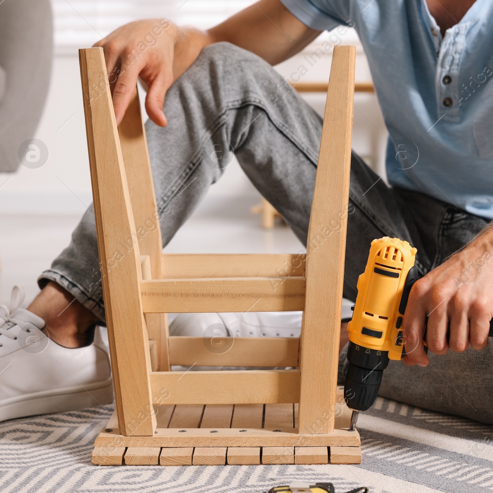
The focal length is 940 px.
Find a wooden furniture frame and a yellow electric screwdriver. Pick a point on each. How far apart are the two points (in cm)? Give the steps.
Wooden furniture frame: at (216, 286), depth ≈ 90.9 cm
Yellow electric screwdriver: at (390, 343), depth ≈ 90.1 cm
Difference in the image plane ≈ 17.6 cm
Depth difference = 90.9 - 90.1 = 0.8 cm
Straight-line distance = √(difference in the image plane² + depth difference²) = √(17.6² + 0.8²) = 17.6 cm
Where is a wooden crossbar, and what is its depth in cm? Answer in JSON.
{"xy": [224, 295], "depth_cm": 91.0}
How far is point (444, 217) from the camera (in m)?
1.19
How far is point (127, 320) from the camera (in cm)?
89.8
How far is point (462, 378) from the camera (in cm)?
102.8
